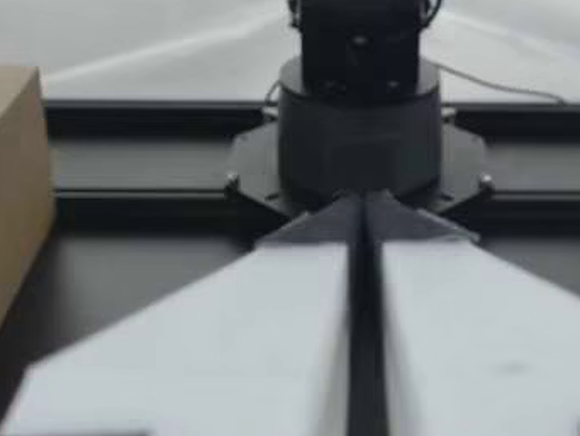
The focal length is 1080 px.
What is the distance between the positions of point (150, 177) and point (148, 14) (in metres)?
0.200

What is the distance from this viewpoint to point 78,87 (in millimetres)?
1021

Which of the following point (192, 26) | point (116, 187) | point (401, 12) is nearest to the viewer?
point (401, 12)

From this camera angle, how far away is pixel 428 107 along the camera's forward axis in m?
0.768

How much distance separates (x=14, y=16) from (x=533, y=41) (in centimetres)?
47.3

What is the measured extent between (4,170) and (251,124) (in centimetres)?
30.4

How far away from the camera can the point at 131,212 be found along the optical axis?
32.18 inches

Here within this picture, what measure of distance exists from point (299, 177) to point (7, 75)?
21.4 cm

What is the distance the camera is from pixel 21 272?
0.739 metres

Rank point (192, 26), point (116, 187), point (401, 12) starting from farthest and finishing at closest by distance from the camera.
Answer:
point (192, 26) > point (116, 187) > point (401, 12)

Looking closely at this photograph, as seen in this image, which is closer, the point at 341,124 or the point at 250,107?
the point at 341,124

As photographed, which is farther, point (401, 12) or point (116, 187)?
point (116, 187)

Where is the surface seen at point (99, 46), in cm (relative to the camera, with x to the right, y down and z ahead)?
(-17.5, -15.8, 100.6)

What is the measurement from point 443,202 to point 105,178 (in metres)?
0.277

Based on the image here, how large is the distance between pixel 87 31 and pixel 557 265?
494 mm

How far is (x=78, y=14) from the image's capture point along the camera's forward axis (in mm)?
986

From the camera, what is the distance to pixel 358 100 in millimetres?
753

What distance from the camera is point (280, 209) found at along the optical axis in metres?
0.775

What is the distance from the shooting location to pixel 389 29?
701mm

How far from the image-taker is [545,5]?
98.3cm

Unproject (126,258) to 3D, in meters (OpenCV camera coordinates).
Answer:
(-0.113, 0.028, 0.768)

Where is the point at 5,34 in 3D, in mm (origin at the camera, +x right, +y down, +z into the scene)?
(-252, -164, 982)

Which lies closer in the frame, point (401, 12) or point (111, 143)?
point (401, 12)
